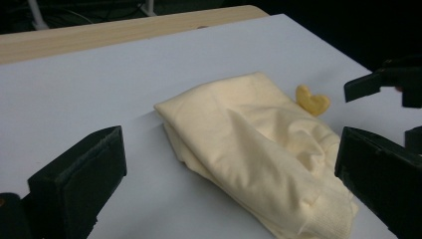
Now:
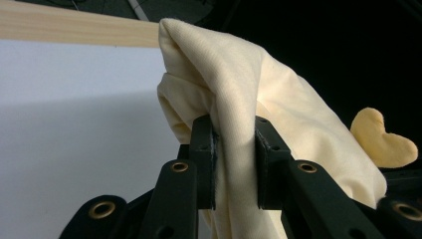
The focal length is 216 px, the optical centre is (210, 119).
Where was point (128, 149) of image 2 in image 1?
hidden
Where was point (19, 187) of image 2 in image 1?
hidden
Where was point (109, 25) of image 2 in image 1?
[140, 25]
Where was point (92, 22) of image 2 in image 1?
[125, 27]
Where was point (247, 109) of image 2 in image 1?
moved
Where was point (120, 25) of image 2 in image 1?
[149, 23]
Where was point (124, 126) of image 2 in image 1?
hidden
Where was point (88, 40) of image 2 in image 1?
[126, 41]
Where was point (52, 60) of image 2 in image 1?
[104, 60]
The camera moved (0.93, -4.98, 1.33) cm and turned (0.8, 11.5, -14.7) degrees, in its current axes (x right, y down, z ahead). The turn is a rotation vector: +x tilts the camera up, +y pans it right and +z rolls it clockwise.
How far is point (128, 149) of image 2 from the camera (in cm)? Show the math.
Match in image 1: hidden, so can't triangulate
Depth by eye ≈ 24.2 cm
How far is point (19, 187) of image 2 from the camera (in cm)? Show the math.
Match in image 1: hidden, so can't triangulate
Depth by eye ≈ 17.4 cm
